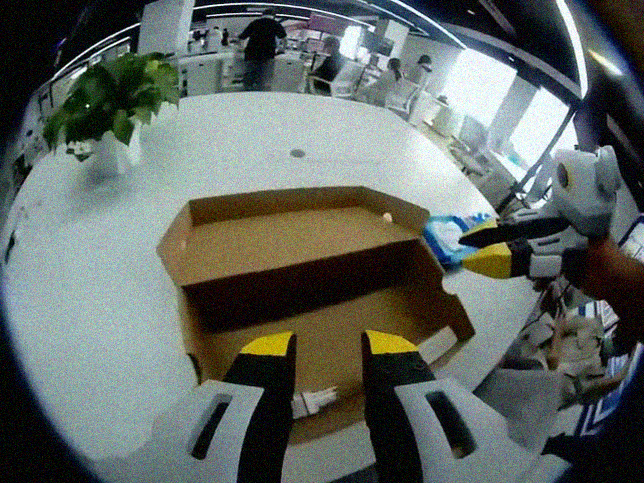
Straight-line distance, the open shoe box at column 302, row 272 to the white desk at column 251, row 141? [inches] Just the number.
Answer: 16.6
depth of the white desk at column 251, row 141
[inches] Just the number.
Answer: 18.6
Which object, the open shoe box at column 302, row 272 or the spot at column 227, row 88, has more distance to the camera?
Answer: spot at column 227, row 88
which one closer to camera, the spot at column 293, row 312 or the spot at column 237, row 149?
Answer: spot at column 293, row 312
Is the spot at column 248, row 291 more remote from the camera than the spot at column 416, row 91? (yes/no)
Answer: no
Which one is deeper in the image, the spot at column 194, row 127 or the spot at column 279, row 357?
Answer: spot at column 194, row 127
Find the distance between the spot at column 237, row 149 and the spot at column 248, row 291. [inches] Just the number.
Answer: 15.1
